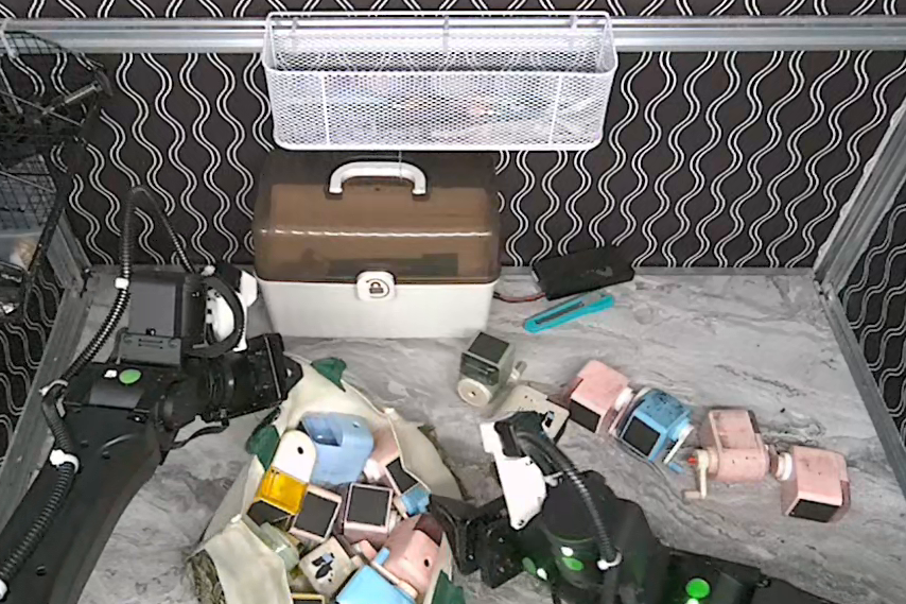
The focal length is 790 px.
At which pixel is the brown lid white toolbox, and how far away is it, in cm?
(344, 246), 109.4 cm
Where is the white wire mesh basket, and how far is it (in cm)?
(472, 76), 61.2 cm
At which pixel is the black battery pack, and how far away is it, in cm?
(572, 274), 120.1 cm
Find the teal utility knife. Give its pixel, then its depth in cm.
(559, 313), 116.1 cm
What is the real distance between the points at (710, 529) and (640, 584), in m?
0.46
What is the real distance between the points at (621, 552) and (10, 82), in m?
0.93
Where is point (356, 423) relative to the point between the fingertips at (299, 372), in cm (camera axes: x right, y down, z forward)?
5.5, 6.0, 7.4
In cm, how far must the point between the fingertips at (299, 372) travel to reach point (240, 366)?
11.7
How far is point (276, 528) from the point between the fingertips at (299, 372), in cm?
16.8
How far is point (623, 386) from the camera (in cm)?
103.3
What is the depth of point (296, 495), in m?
0.83
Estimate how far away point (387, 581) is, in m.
0.83
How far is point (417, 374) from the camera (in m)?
1.10
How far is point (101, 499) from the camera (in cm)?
51.6
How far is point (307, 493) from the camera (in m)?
0.85
